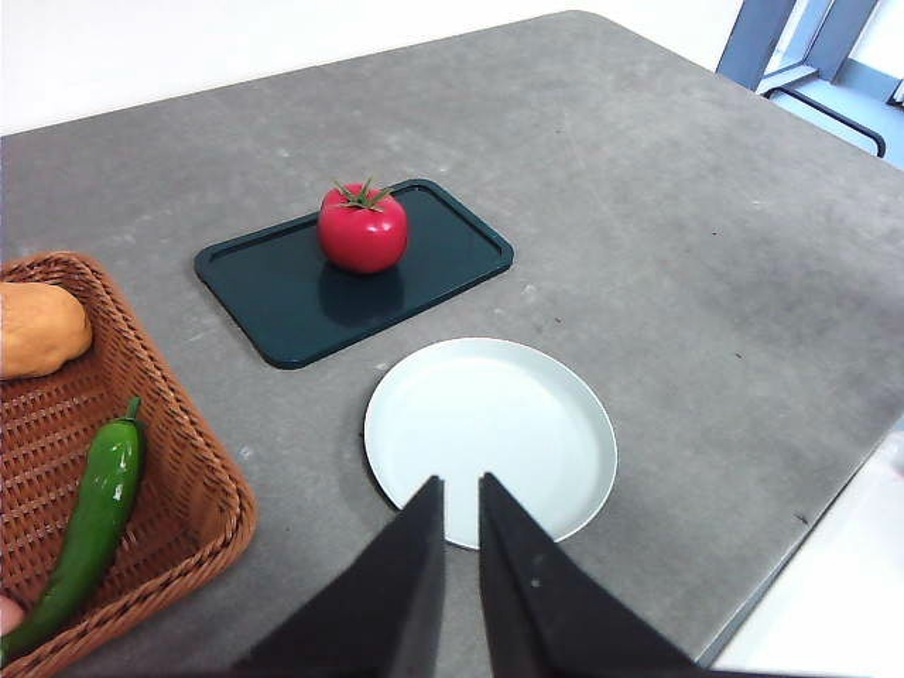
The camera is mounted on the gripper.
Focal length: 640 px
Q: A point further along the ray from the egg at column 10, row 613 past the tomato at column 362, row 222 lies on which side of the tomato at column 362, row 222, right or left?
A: right
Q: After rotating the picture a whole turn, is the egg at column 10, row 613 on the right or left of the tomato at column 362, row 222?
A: left
